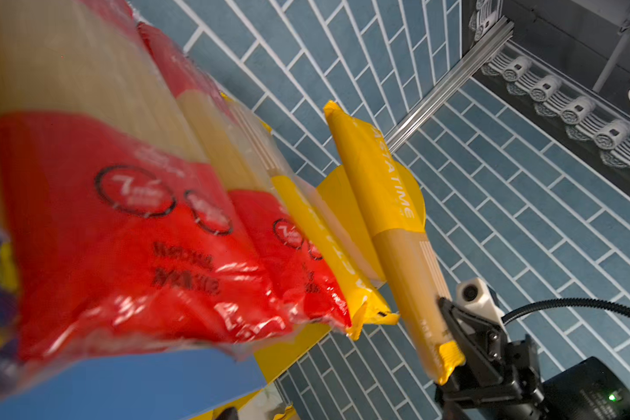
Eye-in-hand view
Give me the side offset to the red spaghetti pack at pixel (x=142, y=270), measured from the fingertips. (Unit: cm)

5.1 cm left

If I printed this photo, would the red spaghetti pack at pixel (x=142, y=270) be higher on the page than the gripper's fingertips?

yes

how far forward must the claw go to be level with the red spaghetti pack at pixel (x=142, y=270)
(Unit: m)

0.006 m

